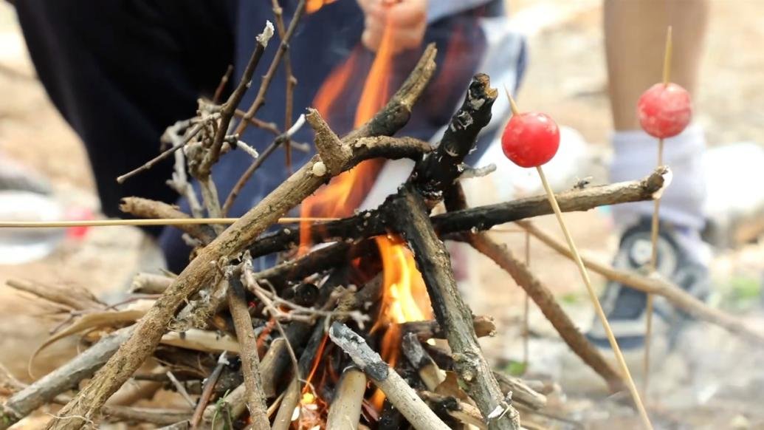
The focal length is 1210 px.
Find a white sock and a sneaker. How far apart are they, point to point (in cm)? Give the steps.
White sock: pixel (680, 185), depth ≈ 109.8 cm
Sneaker: pixel (634, 301), depth ≈ 111.5 cm
Difference in the image plane ≈ 11.4 cm
Depth difference = 111.5 - 109.8 = 1.7 cm
Total distance = √(difference in the image plane² + depth difference²) = √(11.4² + 1.7²) = 11.5 cm
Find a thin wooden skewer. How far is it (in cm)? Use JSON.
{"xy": [655, 224], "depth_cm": 81.7}
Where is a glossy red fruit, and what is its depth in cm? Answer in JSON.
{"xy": [530, 139], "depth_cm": 67.3}
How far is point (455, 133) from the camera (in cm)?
67.9
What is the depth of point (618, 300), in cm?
112.4
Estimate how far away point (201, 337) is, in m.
0.748
